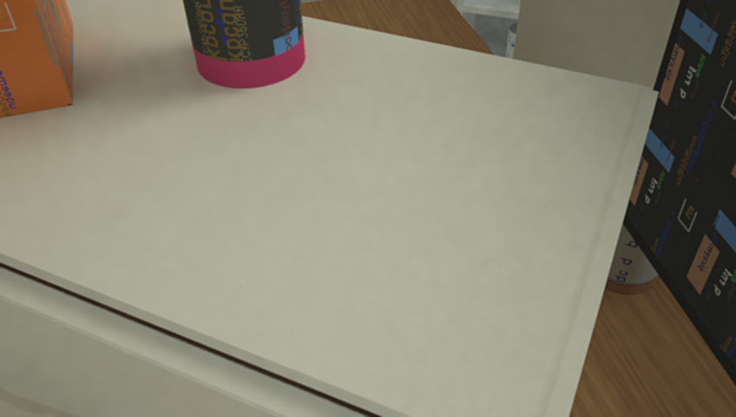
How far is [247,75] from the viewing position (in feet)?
1.090

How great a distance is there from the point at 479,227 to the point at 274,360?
94 mm

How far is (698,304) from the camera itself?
17.81 inches

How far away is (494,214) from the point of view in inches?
10.48

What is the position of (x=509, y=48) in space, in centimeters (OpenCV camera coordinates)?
(39.5, -44.8, 191.9)

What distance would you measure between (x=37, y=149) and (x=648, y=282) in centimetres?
54.3

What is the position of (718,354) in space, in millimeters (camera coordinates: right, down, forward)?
(225, 94, 440)

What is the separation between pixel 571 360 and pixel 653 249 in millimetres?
318

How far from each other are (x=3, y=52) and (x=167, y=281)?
0.144 m

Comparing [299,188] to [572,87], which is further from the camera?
[572,87]

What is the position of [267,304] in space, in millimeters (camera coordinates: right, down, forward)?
(-34, 33, 235)

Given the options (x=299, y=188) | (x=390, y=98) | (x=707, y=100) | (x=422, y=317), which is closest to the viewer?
(x=422, y=317)

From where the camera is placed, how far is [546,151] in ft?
0.968

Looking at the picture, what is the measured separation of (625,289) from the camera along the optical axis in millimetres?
647

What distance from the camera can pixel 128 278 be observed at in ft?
0.803

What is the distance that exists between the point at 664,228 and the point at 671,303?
0.195 m

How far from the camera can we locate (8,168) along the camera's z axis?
29.4 centimetres

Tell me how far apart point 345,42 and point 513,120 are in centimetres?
10.9

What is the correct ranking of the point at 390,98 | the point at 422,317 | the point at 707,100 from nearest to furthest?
1. the point at 422,317
2. the point at 390,98
3. the point at 707,100

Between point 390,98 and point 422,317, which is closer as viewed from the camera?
point 422,317

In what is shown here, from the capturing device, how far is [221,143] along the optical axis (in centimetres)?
30.4

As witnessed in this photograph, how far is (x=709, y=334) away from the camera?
0.446m

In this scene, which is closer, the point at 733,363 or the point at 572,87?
the point at 572,87
